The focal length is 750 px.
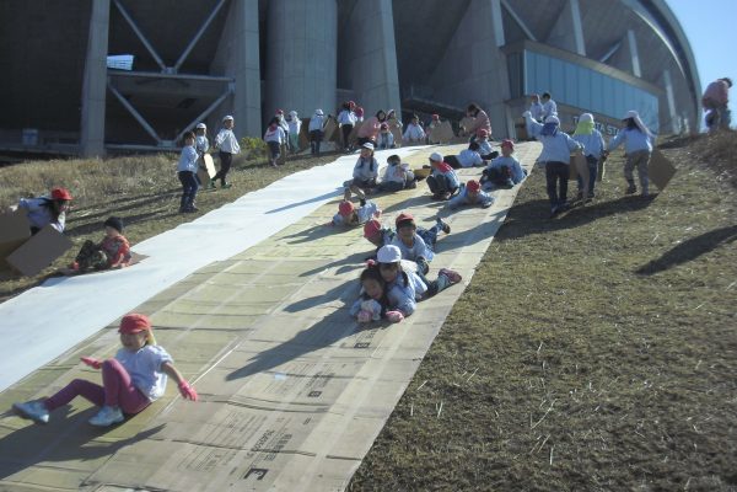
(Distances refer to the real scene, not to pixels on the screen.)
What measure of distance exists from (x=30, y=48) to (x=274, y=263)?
102ft

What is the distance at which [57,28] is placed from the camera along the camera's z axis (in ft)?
115

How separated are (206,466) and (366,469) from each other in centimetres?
116

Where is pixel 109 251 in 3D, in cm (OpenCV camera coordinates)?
(-368, 8, 1071)

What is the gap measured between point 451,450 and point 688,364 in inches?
81.1

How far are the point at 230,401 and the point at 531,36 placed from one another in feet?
145

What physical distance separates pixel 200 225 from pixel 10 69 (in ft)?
97.3

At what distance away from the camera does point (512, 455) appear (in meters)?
4.98

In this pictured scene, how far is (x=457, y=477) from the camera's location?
486 centimetres

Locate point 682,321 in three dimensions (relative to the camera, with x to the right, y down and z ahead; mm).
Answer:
(2764, 665, 6625)

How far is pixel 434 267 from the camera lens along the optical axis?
9.38 m

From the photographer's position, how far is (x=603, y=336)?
6.51 metres

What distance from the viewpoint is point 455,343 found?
22.3 ft

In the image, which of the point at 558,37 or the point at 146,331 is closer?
the point at 146,331

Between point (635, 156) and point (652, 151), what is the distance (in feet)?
1.05

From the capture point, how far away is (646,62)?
59.9 meters

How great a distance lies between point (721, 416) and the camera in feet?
16.4

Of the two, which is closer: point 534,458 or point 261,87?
point 534,458

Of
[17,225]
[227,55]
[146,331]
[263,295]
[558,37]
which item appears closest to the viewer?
[146,331]

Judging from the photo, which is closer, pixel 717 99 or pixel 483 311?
pixel 483 311

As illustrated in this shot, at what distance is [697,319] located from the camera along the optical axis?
6.62 meters

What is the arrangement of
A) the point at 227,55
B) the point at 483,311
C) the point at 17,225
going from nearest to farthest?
the point at 483,311, the point at 17,225, the point at 227,55

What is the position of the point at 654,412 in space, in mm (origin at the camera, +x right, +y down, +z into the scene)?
(1969, 1148, 5188)
